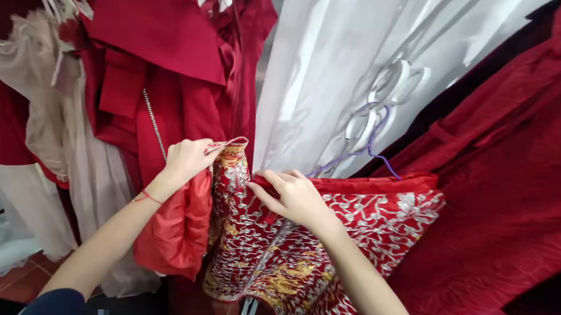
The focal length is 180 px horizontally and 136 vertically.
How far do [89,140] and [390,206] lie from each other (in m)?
0.70

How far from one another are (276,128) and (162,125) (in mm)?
413

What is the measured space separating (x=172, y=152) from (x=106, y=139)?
0.889 feet

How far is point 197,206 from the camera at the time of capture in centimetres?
33.6

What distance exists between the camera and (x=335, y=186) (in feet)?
1.13

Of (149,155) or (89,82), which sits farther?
(149,155)

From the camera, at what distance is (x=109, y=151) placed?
369 millimetres

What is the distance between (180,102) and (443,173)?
0.56m

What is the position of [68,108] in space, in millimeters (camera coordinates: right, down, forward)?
(-499, -156, 298)

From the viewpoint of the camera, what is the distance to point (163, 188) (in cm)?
24.1

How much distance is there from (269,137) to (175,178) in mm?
509

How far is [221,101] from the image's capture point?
0.40 meters

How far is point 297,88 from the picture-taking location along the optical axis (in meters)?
0.64

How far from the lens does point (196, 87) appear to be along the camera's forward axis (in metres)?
0.32

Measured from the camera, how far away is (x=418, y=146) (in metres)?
0.54

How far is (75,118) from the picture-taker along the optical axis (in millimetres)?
310

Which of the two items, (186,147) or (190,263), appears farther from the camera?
(190,263)

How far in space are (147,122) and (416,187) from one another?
1.860 feet

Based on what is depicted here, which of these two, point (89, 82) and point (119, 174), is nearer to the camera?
point (89, 82)

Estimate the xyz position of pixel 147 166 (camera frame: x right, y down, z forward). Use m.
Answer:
(-0.350, 0.034, 0.404)

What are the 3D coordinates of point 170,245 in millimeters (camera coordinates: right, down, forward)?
(-229, 250, 342)
